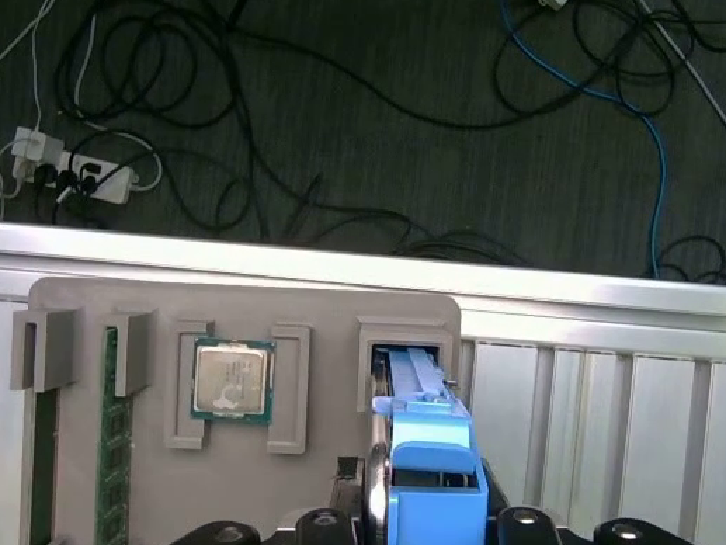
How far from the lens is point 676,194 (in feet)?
3.40

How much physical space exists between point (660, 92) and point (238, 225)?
2.797ft

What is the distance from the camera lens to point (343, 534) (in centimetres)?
10.5

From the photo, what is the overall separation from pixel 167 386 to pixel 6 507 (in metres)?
0.11

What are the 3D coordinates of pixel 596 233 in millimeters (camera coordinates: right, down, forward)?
(448, -74, 1047)

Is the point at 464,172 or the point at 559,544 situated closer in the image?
the point at 559,544

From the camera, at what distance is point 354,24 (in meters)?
1.06

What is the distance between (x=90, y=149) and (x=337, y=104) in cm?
49.3

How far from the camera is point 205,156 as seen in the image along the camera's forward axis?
109.0 cm

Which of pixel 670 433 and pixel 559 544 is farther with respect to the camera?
pixel 670 433

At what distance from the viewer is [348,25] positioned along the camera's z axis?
41.84 inches

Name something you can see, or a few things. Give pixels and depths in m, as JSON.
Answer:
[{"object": "grey holder tray", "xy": [150, 311], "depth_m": 0.256}, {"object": "processor chip", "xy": [235, 379], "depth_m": 0.250}, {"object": "disk", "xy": [416, 395], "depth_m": 0.149}]

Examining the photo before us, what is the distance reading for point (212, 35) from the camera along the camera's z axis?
108.4cm

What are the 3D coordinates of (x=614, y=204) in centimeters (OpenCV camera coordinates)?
(48.3, -13.1, 104.3)

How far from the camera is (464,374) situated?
271 mm

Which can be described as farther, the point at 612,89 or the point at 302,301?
the point at 612,89

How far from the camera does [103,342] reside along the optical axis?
0.24m

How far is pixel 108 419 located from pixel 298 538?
0.567ft
